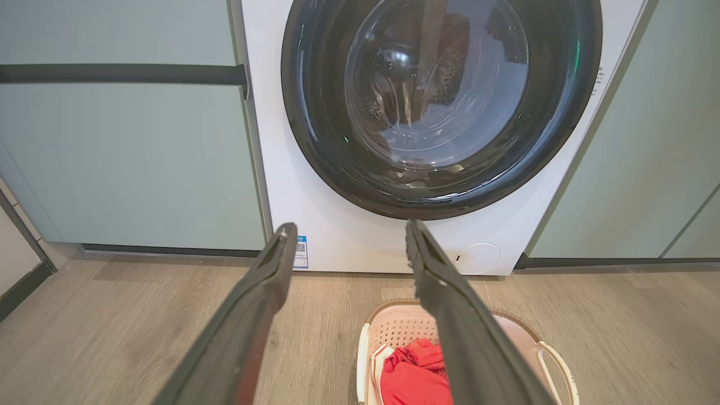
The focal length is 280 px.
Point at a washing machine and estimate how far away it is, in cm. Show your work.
Position in the image: (428, 97)
Edges: (259, 137), (583, 137)
Apparent size = 583 - 259 = 324 px
Real size ≈ 60.5 cm
Depth = focal length · real size / apparent size = 280 · 60.5 / 324 = 52.3 cm
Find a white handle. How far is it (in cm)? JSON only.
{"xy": [546, 346], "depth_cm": 42.0}
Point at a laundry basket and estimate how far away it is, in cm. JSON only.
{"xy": [398, 324], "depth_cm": 51.4}
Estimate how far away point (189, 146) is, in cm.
51.4
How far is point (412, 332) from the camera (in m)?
0.525
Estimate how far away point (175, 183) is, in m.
0.560
